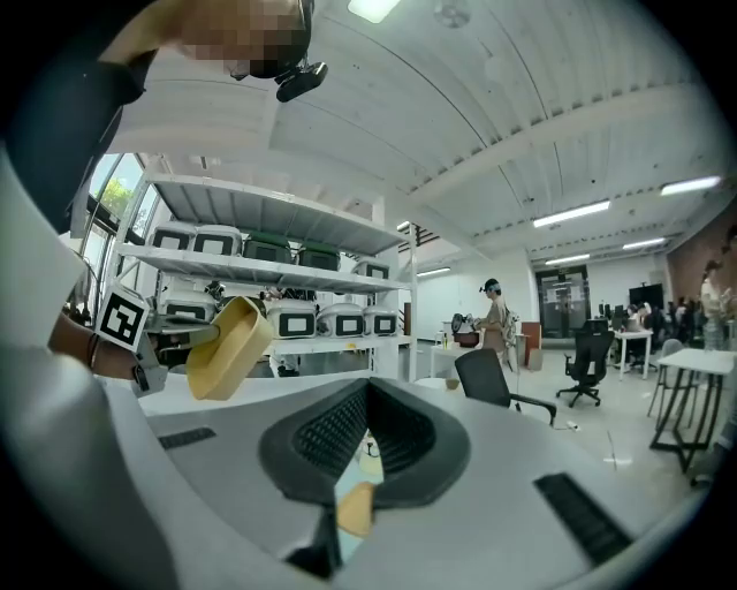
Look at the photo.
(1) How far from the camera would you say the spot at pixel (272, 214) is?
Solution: Around 105.8 centimetres.
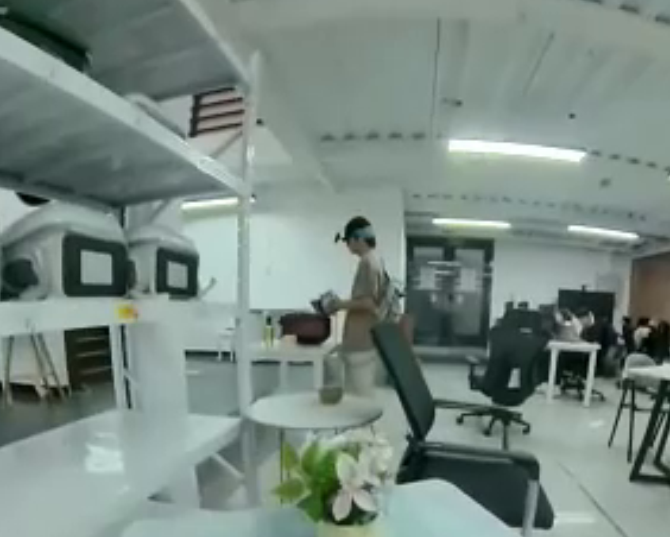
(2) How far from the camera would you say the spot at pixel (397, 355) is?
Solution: Around 107.6 centimetres.
